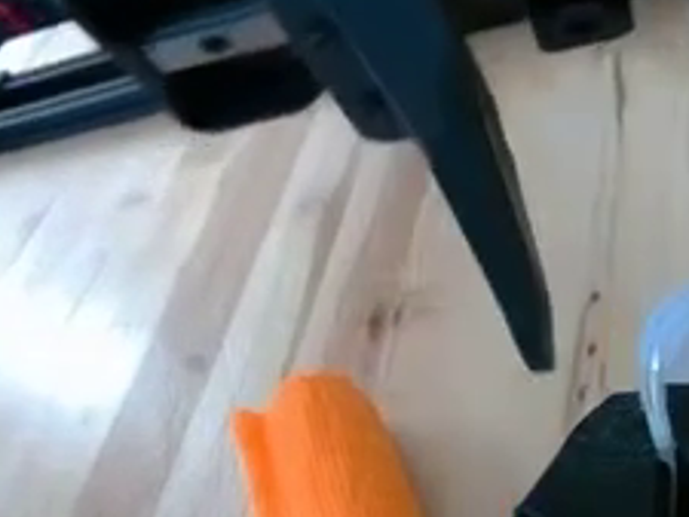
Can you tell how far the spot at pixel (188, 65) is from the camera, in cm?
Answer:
21.1 cm
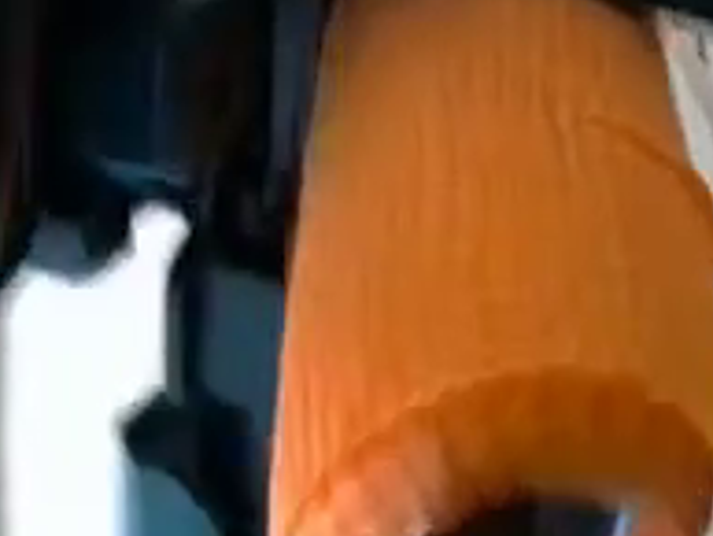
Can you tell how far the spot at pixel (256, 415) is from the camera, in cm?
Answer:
16.8 cm
